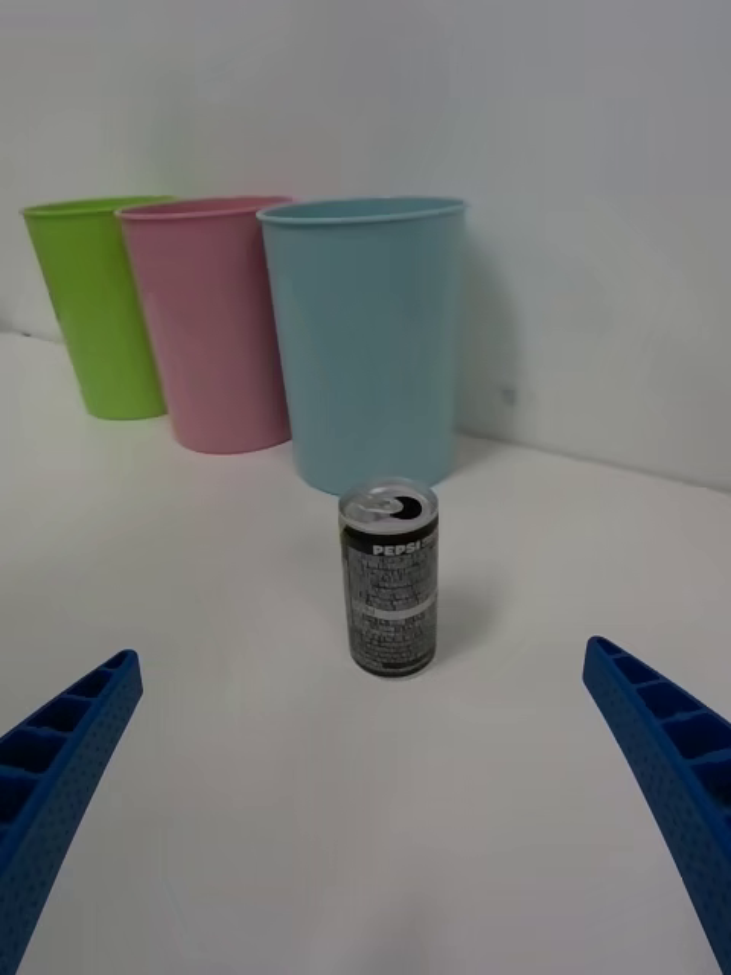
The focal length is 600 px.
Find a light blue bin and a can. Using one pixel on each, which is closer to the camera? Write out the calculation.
Light blue bin: pixel (366, 320), depth ≈ 43.9 cm
Can: pixel (389, 543), depth ≈ 29.3 cm
Depths: 29.3 < 43.9
Closer: can
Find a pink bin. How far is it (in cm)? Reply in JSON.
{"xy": [204, 285], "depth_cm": 52.2}
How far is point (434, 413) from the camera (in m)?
0.500
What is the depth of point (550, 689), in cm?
33.0
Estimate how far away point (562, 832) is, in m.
0.262
